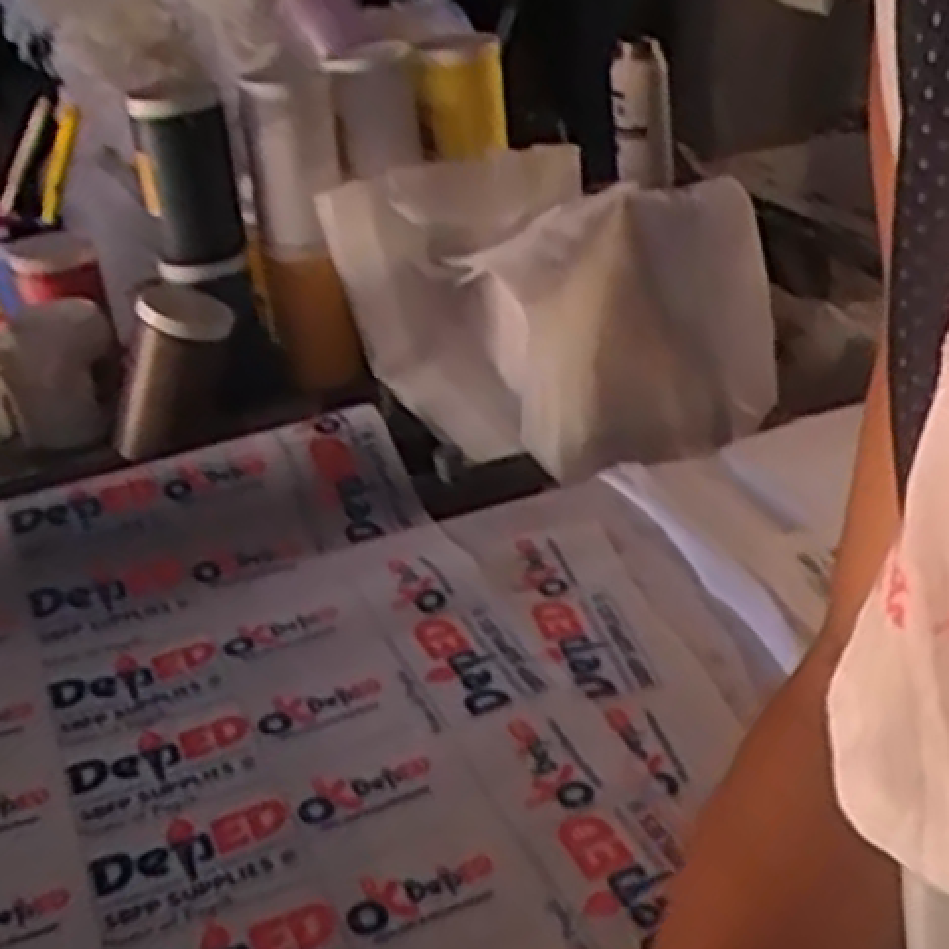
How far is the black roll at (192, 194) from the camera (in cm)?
126.9
